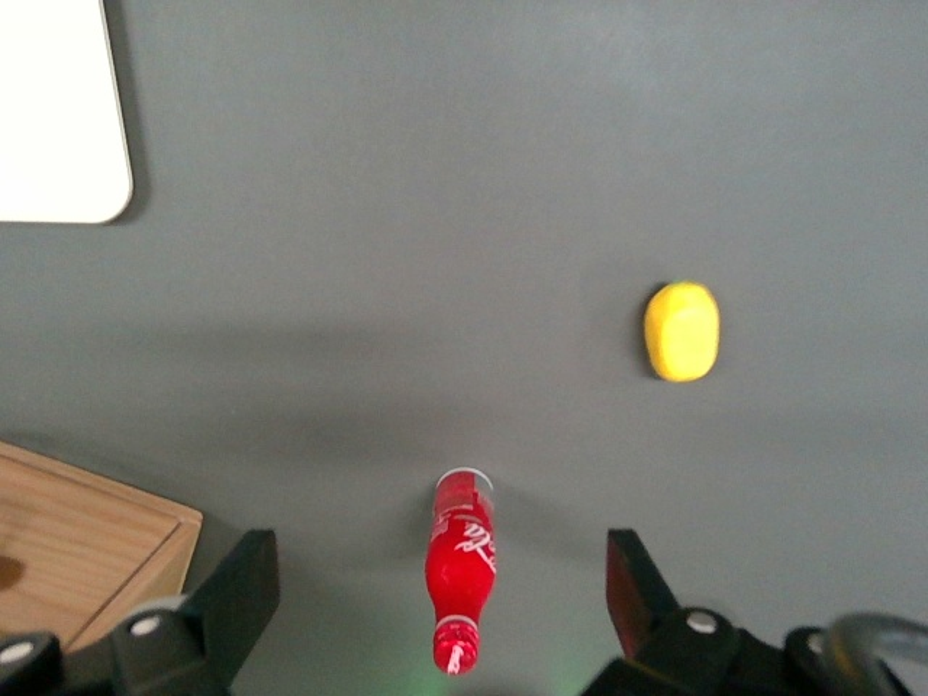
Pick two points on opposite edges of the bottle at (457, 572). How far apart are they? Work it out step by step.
Physical size ~ 5.2 cm
Edges: (425, 572), (496, 572)
Apparent size = 496 - 425 = 71 px
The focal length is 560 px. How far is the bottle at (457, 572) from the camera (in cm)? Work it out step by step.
Depth = focal length * physical size / apparent size = 560 * 5.2 / 71 = 41.0 cm
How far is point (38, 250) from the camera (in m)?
0.447
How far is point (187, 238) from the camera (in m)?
0.444
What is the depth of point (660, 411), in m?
0.491
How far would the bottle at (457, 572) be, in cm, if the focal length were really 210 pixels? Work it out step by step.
Depth = focal length * physical size / apparent size = 210 * 5.2 / 71 = 15.4 cm
